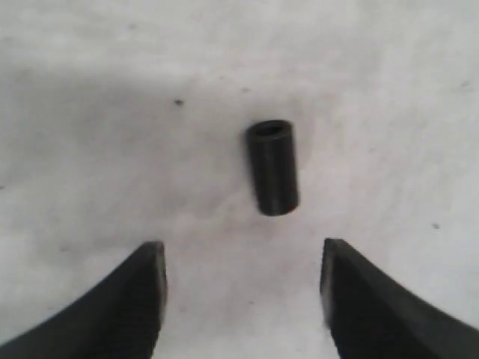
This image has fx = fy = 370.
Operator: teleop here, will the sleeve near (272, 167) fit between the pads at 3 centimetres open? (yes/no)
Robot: Yes
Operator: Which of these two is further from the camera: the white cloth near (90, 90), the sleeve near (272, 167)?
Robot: The sleeve
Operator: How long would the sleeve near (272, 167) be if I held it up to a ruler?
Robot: 37 millimetres
